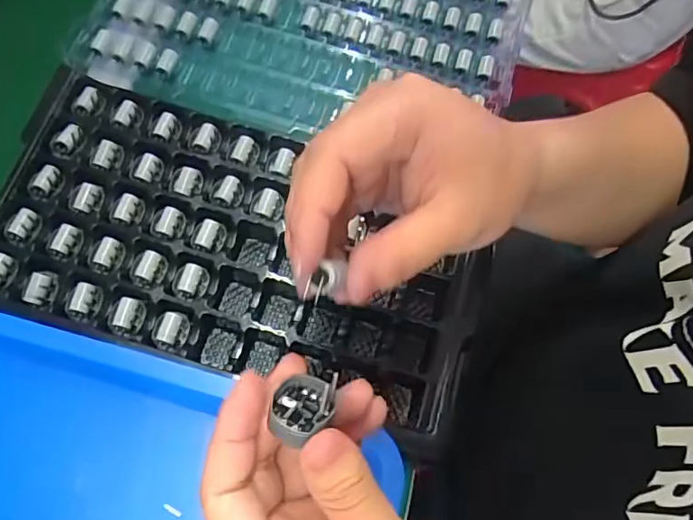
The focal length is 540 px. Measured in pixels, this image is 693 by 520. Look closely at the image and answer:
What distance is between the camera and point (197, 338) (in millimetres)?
362

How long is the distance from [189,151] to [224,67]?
0.093m

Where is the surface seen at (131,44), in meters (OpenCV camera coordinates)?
(-0.184, -0.182, 0.447)

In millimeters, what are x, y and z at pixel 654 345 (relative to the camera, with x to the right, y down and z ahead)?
(149, 43, 277)

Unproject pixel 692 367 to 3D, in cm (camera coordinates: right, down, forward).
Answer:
(16.0, 5.1, 26.6)

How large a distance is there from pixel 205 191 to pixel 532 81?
2.100ft

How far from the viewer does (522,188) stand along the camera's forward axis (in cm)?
24.5

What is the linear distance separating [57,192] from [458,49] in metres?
0.352

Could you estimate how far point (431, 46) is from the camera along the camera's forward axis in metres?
0.481

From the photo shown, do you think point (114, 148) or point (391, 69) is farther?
point (391, 69)

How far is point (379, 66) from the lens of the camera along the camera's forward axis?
469 mm

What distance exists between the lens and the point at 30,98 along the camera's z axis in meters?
1.622

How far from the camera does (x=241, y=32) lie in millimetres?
468

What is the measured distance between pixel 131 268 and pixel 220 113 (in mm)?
146

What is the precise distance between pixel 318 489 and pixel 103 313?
235mm

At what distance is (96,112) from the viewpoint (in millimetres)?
417

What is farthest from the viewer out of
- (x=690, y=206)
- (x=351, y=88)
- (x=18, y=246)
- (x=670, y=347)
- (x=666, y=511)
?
(x=351, y=88)

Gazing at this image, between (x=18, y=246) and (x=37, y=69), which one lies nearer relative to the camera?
(x=18, y=246)

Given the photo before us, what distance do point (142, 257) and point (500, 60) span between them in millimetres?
343

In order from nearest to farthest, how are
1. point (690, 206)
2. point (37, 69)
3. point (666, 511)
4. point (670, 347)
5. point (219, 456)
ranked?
point (219, 456) < point (666, 511) < point (670, 347) < point (690, 206) < point (37, 69)

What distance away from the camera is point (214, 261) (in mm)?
378

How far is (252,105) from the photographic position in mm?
445

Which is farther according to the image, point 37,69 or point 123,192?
point 37,69
